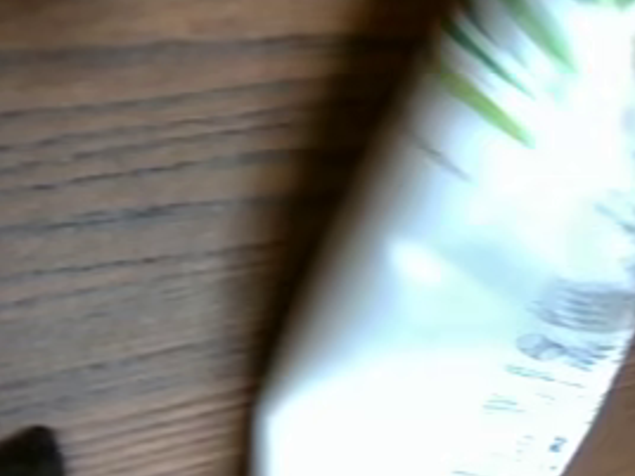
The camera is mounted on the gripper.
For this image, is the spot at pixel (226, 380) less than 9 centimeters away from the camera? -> no
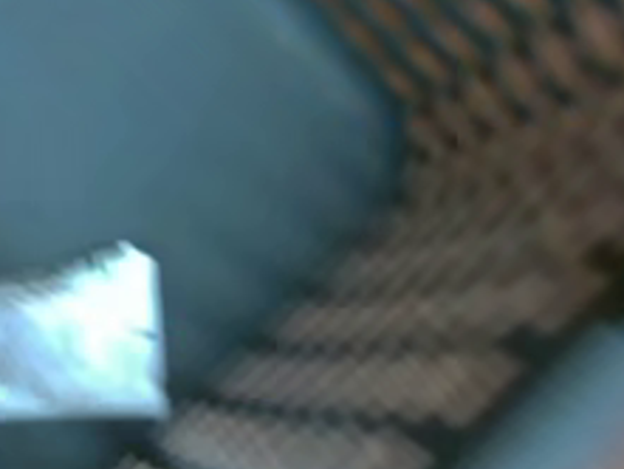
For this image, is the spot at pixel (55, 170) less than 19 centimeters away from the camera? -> no
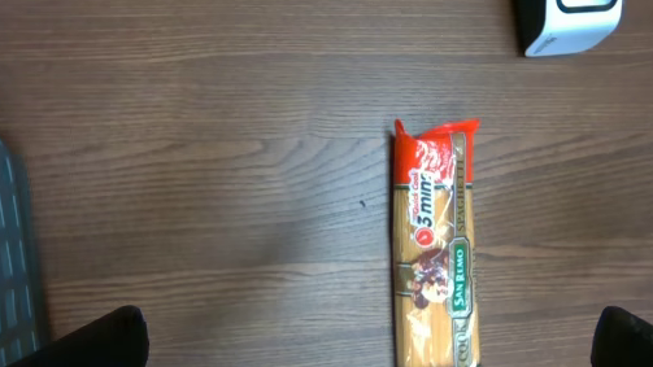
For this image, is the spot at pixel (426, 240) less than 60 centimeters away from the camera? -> yes
